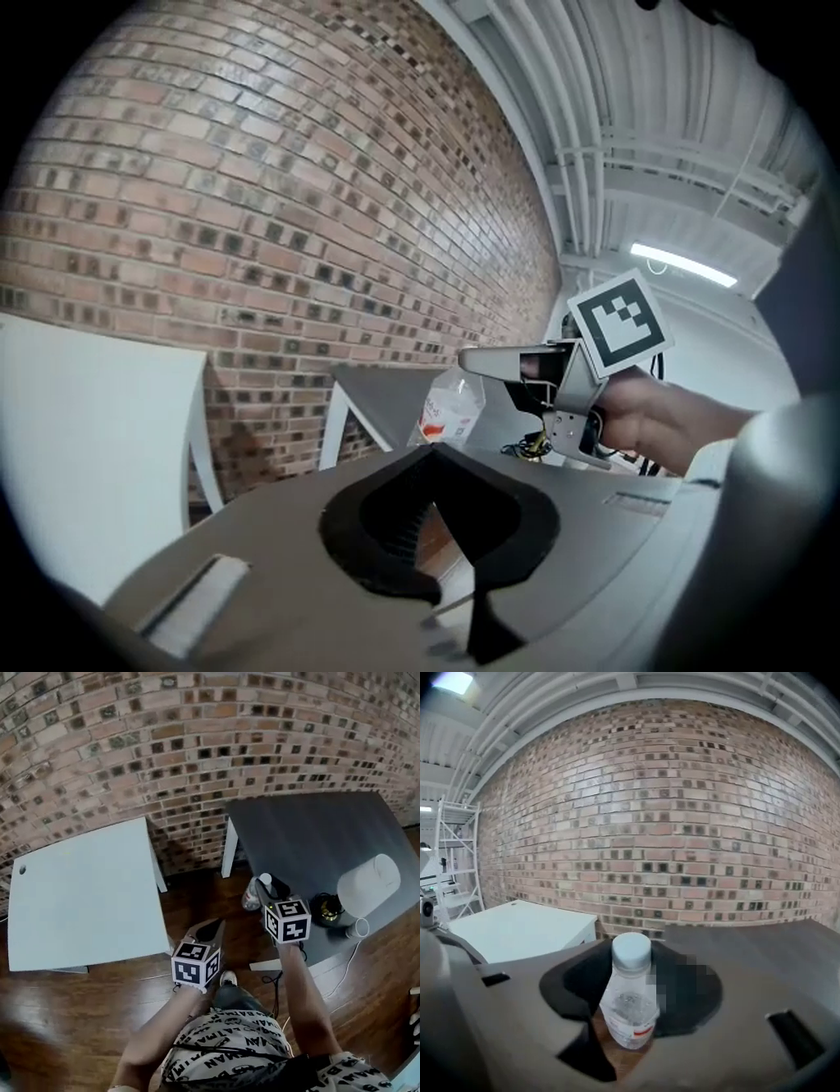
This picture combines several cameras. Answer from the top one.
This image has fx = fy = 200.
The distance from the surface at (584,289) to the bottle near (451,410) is 326.5 centimetres.
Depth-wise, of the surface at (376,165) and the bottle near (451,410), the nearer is the bottle near (451,410).
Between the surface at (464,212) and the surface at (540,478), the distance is 102.7 centimetres.
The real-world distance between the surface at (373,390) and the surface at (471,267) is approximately 80.1 centimetres.
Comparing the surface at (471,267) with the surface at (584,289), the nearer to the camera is the surface at (471,267).
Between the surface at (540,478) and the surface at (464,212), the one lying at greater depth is the surface at (464,212).
